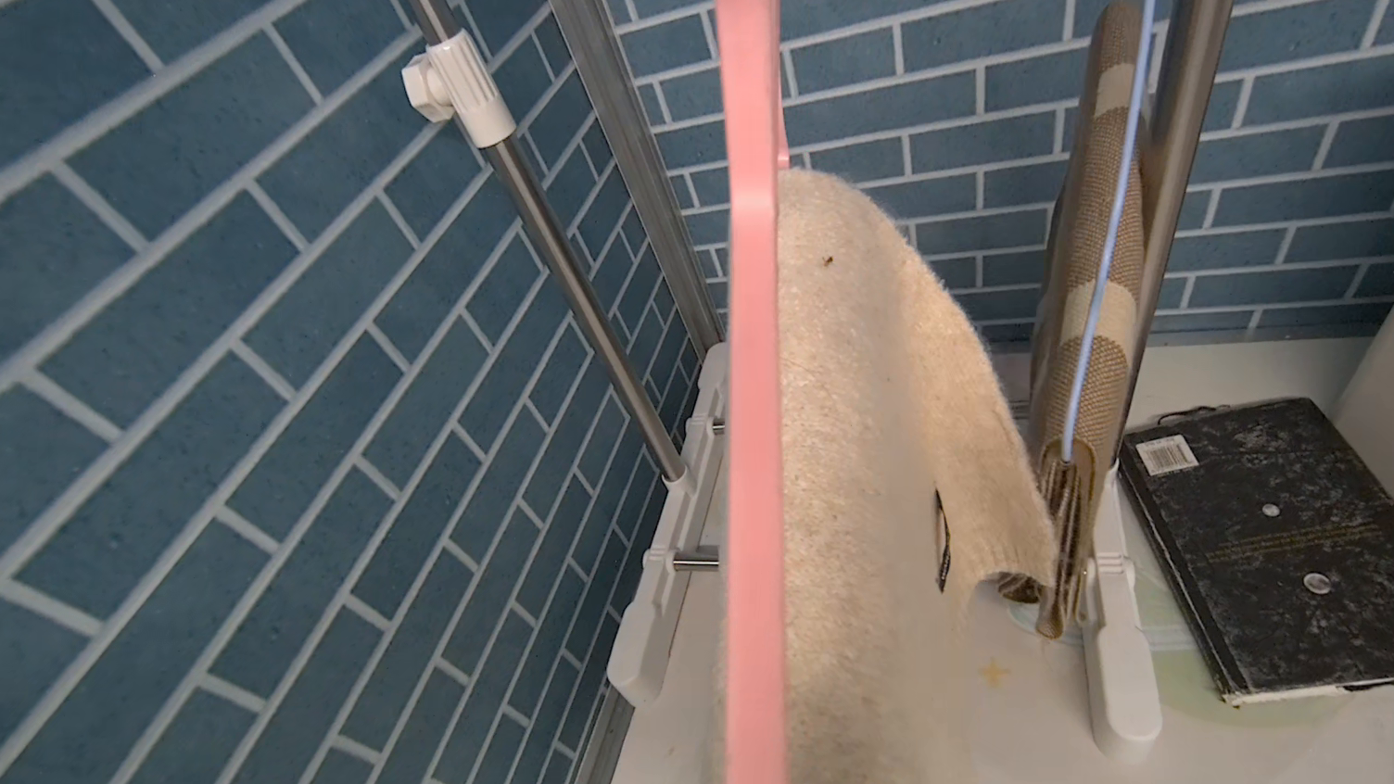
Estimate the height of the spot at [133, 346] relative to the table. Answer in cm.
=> 38.5 cm
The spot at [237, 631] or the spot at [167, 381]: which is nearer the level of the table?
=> the spot at [237, 631]
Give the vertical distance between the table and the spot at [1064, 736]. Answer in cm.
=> 0.0 cm
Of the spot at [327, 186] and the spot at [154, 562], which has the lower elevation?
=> the spot at [154, 562]
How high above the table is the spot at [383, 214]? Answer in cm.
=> 34.8 cm
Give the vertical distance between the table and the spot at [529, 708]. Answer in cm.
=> 3.9 cm
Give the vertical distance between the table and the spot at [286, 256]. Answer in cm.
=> 36.8 cm
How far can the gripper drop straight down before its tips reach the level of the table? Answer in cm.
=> 38.4 cm
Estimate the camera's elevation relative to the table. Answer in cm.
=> 48.5 cm
